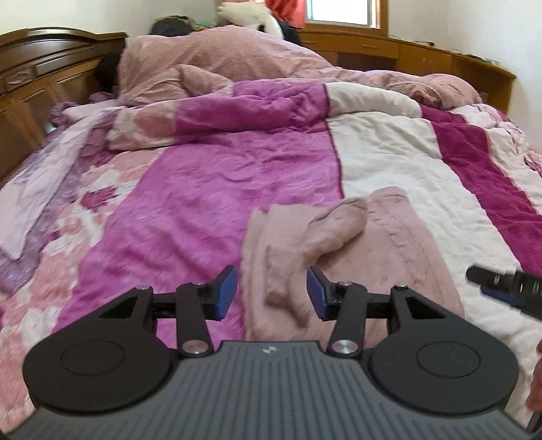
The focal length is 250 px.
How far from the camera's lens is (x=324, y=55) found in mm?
1890

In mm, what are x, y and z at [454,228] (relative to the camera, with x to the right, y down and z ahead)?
(294, 27, 326)

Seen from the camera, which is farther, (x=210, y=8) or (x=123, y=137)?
(x=210, y=8)

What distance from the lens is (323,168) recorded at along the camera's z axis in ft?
1.486

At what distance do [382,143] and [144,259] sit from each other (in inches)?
20.71

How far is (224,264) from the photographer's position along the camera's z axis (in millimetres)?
304

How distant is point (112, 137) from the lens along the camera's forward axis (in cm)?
60.1

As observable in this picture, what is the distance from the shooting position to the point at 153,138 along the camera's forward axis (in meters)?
0.600

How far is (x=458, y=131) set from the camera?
496 mm

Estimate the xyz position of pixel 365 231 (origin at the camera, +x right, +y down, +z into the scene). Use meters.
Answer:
(0.112, 0.023, 0.286)

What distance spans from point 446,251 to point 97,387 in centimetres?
38.9

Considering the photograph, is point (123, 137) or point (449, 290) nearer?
point (449, 290)

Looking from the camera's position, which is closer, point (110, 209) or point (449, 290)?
point (449, 290)

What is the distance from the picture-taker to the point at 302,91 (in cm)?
61.9

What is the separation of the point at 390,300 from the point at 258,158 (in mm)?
467

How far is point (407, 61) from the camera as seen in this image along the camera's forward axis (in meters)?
1.787

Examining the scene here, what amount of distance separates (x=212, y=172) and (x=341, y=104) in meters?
0.375

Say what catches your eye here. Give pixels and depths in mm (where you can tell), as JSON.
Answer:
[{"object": "small pale emblem", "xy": [268, 350], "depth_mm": 59}, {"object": "quilt", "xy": [210, 190], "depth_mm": 422}, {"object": "lilac cloth", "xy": [30, 200]}, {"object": "heaped pink blanket", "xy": [217, 64], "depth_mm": 855}, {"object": "folded sweater", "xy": [383, 257], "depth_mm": 247}]
